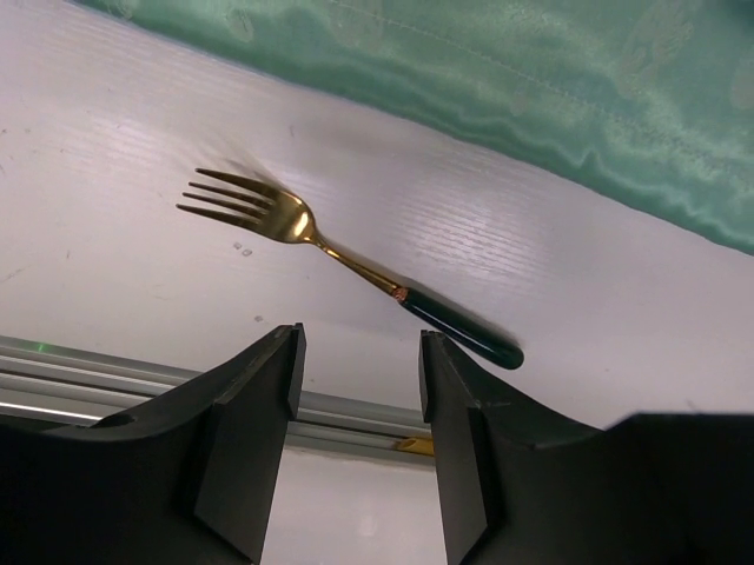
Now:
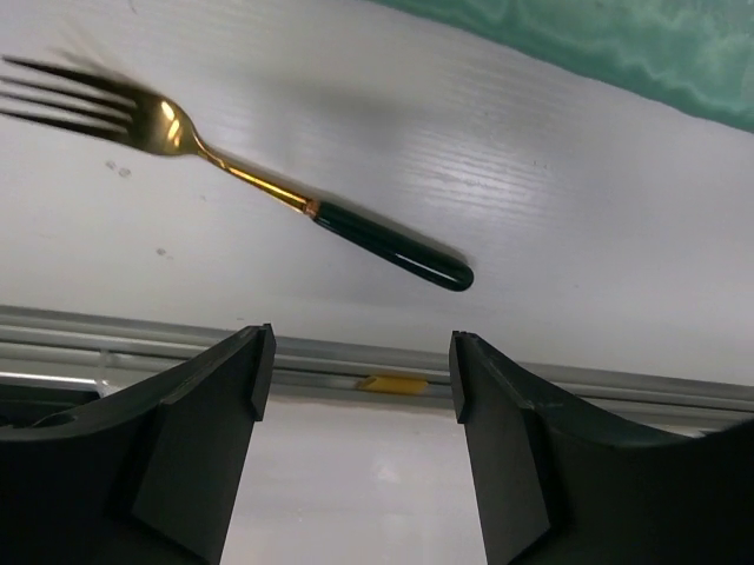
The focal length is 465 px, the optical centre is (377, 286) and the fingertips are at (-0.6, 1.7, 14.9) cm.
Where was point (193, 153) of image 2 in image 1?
[310, 242]
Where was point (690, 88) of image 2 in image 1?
[718, 224]
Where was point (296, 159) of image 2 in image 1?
[390, 251]
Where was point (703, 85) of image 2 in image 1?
[728, 222]
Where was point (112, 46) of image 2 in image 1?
[270, 160]
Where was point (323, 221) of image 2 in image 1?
[408, 305]
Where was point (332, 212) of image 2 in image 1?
[417, 298]
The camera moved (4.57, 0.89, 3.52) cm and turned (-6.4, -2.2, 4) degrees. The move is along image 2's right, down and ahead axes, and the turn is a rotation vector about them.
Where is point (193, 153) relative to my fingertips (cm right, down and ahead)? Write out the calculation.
Match in image 1: (310, 242)
Lens distortion: small
Without the rotation = (310, 242) rotated by (6.4, 2.2, -4) degrees = (322, 193)
Shift in x = 322 - 193 = 129 px
Pixels from centre = 322 - 377 = -55 px
Depth = (focal length * move right - pixels from centre * move ahead) / shift = (465 * 4.57 - (-55) * 3.52) / 129 = (2125.05 - (-193.6)) / 129 = 2318.65 / 129 = 18.0 cm
Right of the camera = (x - centre x) * depth / focal length = (193 - 377) * 18.0 / 465 = -7.1 cm
Down from the camera = (y - centre y) * depth / focal length = (153 - 286) * 18.0 / 465 = -5.1 cm
From the fingertips = (right, down, depth) - fingertips = (-7.1, -5.1, 18.0) - (-0.6, 1.7, 14.9) = (-6.5, -6.8, 3.1) cm
If I closed now, would that point be between the fingertips? no
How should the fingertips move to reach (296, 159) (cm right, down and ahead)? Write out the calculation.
Match in image 1: (390, 251)
Lens distortion: small
Without the rotation = (390, 251) rotated by (6.4, 2.2, -4) degrees = (404, 197)
Shift in x = 404 - 296 = 108 px
Pixels from centre = 404 - 377 = 27 px
Depth = (focal length * move right - pixels from centre * move ahead) / shift = (465 * 4.57 - 27 * 3.52) / 108 = (2125.05 - 95.04) / 108 = 2030.01 / 108 = 18.8 cm
Right of the camera = (x - centre x) * depth / focal length = (296 - 377) * 18.8 / 465 = -3.3 cm
Down from the camera = (y - centre y) * depth / focal length = (159 - 286) * 18.8 / 465 = -5.1 cm
From the fingertips = (right, down, depth) - fingertips = (-3.3, -5.1, 18.8) - (-0.6, 1.7, 14.9) = (-2.7, -6.8, 3.9) cm
If I closed now, would that point be between the fingertips? no
